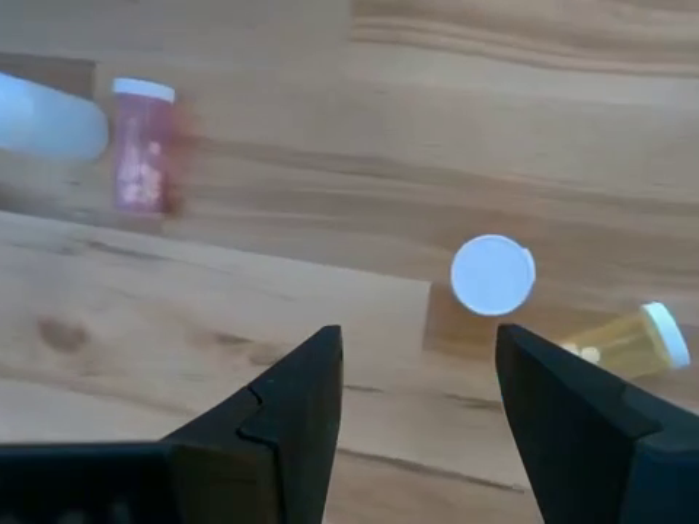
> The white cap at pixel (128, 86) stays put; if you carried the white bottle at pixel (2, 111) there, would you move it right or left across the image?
right
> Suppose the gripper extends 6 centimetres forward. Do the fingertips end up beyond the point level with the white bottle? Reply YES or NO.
NO
